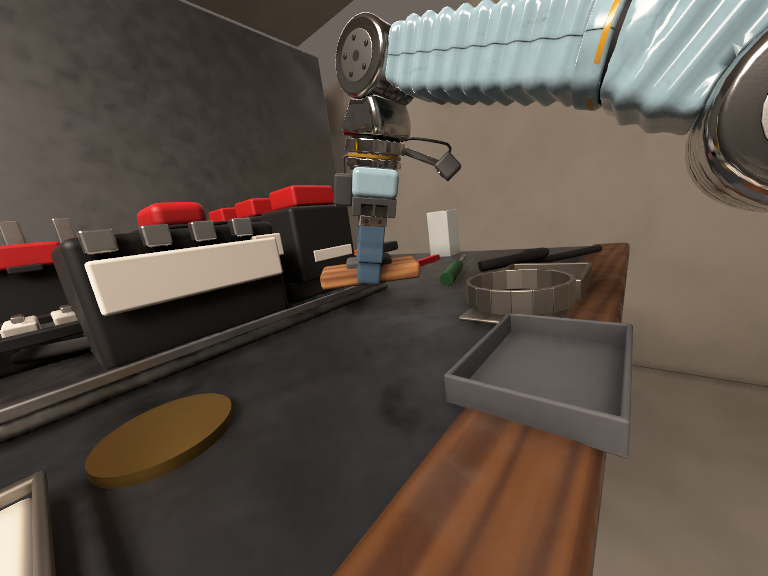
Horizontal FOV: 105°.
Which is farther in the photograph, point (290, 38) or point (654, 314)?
point (290, 38)

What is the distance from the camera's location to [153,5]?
1.216m

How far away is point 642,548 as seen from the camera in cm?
72.3

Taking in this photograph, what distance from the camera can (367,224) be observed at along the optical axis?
337mm

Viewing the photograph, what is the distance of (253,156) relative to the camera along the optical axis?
1556mm

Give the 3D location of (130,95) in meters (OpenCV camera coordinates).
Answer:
(-1.001, -0.760, 1.172)

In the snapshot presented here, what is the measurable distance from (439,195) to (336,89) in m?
1.168

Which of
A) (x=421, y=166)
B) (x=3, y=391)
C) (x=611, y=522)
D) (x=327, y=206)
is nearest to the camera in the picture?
(x=3, y=391)

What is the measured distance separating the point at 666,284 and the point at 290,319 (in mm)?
1652

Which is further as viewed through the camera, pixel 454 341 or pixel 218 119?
pixel 218 119

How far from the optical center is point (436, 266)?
2.577 ft

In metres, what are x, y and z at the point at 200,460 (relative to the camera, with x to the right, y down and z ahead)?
(-0.117, 0.110, 0.189)

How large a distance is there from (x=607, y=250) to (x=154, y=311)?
0.835 m

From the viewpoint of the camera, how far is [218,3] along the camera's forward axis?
6.251ft

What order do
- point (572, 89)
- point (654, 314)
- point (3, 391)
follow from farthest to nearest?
point (654, 314)
point (3, 391)
point (572, 89)

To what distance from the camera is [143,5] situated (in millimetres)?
1192

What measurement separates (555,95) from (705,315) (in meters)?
1.653

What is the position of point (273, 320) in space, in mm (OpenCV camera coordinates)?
(-147, 43, 394)

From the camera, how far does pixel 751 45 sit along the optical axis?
0.138m

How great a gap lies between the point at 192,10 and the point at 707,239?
2405mm

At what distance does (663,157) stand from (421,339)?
1548 millimetres

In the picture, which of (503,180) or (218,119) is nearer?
(218,119)

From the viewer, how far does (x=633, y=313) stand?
55.76 inches
